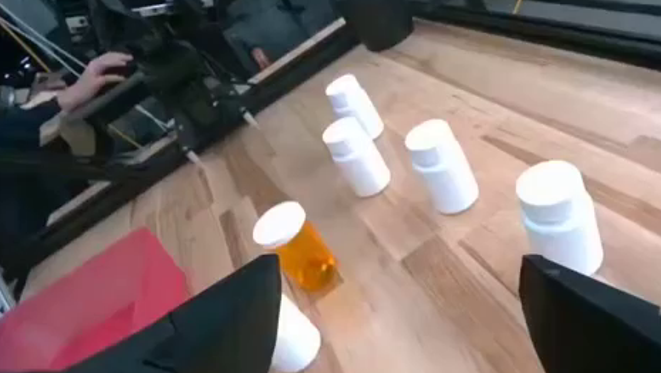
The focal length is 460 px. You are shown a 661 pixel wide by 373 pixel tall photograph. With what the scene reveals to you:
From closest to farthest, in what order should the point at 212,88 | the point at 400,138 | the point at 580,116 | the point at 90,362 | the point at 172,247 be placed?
the point at 90,362
the point at 580,116
the point at 400,138
the point at 172,247
the point at 212,88

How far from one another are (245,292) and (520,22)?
0.542 meters

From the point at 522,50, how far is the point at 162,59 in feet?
1.563

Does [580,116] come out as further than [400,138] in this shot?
No

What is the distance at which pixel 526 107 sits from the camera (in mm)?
425

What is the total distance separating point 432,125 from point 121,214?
0.563 meters

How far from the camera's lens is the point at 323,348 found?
33.9cm

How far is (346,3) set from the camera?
658mm

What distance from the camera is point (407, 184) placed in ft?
1.417

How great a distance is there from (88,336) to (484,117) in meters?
0.470

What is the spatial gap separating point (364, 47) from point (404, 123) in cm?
28.4

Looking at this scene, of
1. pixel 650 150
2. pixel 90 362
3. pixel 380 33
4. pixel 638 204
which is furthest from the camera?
pixel 380 33

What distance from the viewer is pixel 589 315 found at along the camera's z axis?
0.249 ft

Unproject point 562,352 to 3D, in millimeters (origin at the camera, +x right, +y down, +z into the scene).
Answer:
(45, 32, 85)

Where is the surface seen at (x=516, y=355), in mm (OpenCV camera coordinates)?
(109, 99, 261)

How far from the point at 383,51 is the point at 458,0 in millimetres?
131

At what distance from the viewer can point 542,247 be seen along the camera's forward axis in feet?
0.875

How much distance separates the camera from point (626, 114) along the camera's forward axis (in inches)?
13.96

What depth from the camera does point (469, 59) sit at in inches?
21.55

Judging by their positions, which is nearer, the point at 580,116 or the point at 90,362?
the point at 90,362

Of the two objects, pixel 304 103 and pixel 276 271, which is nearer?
pixel 276 271

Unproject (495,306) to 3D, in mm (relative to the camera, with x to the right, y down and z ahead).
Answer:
(107, 78, 292)

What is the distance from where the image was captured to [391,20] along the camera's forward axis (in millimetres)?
668
